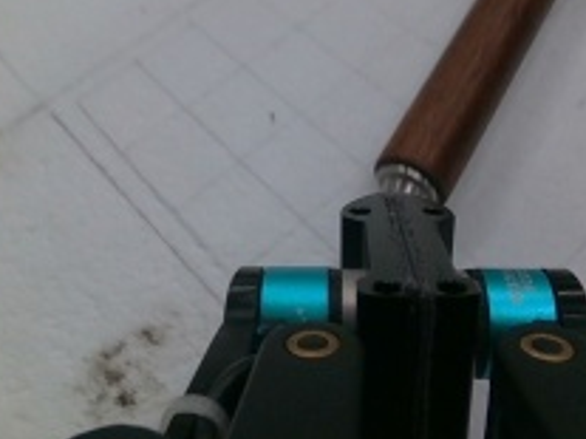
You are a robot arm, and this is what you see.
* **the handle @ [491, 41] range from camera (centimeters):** 14.2
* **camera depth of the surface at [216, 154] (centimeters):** 15.2
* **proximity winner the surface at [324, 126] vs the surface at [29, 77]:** surface at [324, 126]
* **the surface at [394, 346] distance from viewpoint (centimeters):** 7.6
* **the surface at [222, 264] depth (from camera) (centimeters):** 13.6
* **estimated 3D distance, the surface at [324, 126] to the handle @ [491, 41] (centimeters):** 4.4
